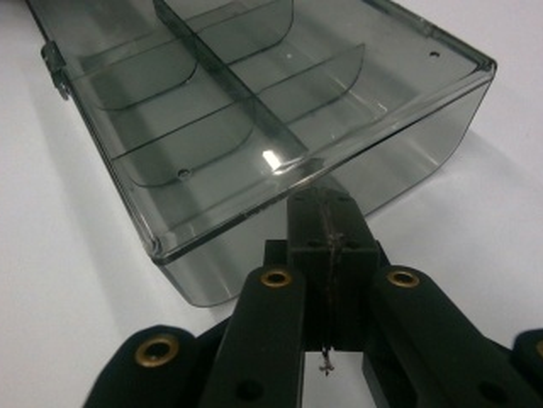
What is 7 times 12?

eighty-four

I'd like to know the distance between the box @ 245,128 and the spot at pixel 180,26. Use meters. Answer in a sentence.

A straight line from the box @ 245,128 to the spot at pixel 180,26 would be 0.080 metres long.

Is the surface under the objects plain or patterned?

plain, with no pattern

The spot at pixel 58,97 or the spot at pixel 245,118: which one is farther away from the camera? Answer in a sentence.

Of the spot at pixel 58,97 and the spot at pixel 245,118, the camera is farther from the spot at pixel 58,97.

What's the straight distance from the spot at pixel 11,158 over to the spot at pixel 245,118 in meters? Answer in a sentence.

The direct distance between the spot at pixel 11,158 and the spot at pixel 245,118 works out to 0.115 metres.

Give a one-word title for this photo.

Gripping

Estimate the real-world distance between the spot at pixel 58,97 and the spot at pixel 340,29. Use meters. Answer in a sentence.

The actual distance between the spot at pixel 58,97 and the spot at pixel 340,29 is close to 0.155 metres.

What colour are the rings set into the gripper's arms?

The rings are a brassy gold colour.

